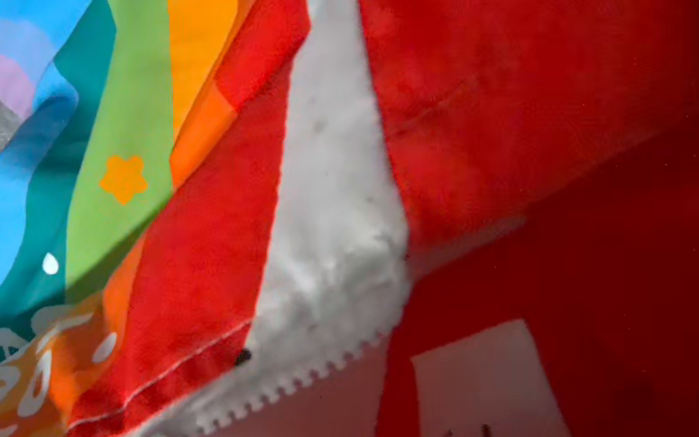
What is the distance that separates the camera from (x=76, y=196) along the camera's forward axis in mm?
190

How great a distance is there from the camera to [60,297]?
0.659 feet

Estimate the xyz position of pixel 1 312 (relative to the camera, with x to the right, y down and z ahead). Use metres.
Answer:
(-0.143, 0.036, 0.224)

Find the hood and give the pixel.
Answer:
(695,72)

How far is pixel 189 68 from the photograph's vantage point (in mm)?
180

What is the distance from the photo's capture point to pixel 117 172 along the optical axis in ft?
0.60

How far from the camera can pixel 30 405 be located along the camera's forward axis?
16.3 centimetres

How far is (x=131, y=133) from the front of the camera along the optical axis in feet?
0.61

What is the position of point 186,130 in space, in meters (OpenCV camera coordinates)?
(-0.049, -0.024, 0.171)

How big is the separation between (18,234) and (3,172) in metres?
0.02

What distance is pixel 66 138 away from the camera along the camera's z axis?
206mm

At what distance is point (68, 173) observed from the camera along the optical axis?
0.641ft
